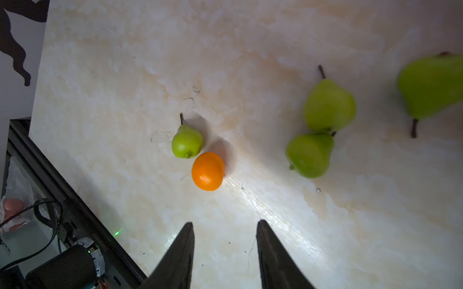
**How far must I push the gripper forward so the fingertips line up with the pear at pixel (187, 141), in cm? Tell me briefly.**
7.0 cm or so.

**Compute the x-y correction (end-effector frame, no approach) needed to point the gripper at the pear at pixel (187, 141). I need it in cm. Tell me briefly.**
Shift it 3.4 cm to the left and 1.7 cm up.

